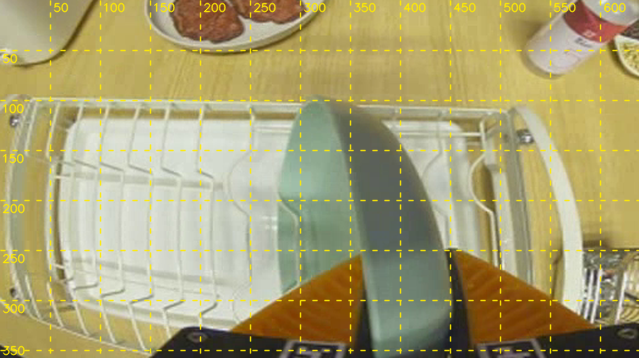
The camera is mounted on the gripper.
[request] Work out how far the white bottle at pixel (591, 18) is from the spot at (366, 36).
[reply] 0.210 m.
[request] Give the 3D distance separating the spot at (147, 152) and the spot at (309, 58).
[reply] 0.177 m.
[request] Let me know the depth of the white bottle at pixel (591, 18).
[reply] 0.238 m.
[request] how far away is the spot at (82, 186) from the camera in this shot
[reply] 0.327 m.
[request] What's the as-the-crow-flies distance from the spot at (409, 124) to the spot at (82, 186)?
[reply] 0.304 m.
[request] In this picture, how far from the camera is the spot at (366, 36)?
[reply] 0.361 m.
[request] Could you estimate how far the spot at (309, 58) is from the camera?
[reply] 0.356 m.
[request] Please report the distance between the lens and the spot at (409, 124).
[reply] 0.327 m.
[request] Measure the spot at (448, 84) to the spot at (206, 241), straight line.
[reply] 0.266 m.
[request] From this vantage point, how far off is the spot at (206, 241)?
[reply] 0.315 m.
